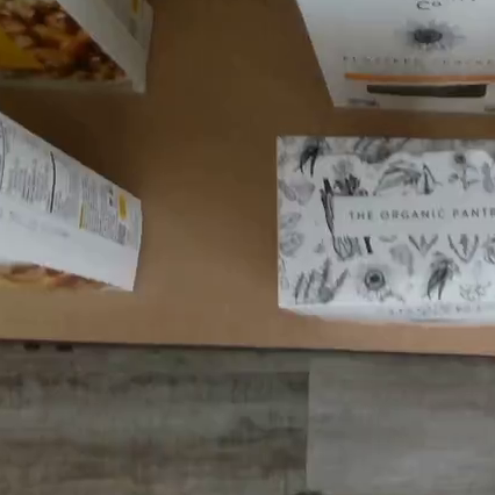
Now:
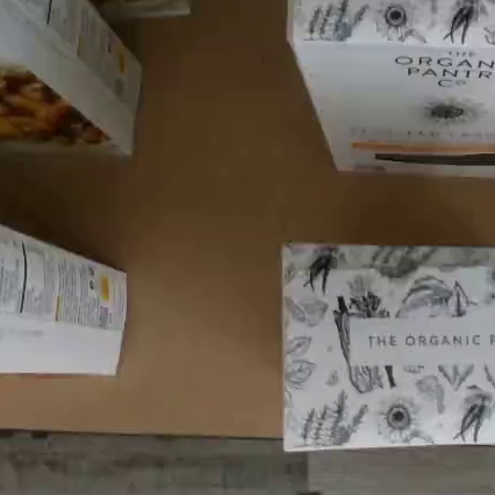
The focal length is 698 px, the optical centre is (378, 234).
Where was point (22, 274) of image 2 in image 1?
[51, 178]
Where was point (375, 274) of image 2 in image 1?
[356, 160]
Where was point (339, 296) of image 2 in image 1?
[325, 178]
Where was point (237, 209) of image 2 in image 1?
[242, 142]
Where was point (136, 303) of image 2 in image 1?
[150, 227]
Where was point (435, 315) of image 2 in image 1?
[406, 193]
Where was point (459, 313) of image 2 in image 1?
[427, 191]
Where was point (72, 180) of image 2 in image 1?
[91, 116]
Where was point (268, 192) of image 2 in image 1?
[270, 126]
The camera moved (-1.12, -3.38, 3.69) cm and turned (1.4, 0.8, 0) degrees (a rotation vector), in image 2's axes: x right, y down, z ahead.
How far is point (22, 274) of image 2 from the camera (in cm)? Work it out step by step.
In image 1: (51, 178)
Lens distortion: small
With the camera's turn undone = (51, 178) rotated by (-1.4, -0.8, 0) degrees = (40, 195)
Disparity in y = 195 − 274 = -79 px
Pixels from centre = 195 − 234 = -39 px
Depth = (focal length × move down − pixels from centre × move ahead) / disparity = (698 × (-3.38) − (-39) × 3.69) / (-79) = (-2359.24 − (-143.91)) / (-79) = -2215.33 / (-79) = 28.0 cm
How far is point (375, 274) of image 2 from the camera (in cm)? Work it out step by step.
In image 1: (356, 160)
Lens distortion: small
With the camera's turn undone = (356, 160) rotated by (-1.4, -0.8, 0) degrees = (346, 177)
Disparity in y = 177 − 274 = -97 px
Pixels from centre = 177 − 234 = -57 px
Depth = (focal length × move down − pixels from centre × move ahead) / disparity = (698 × (-3.38) − (-57) × 3.69) / (-97) = (-2359.24 − (-210.33)) / (-97) = -2148.91 / (-97) = 22.2 cm
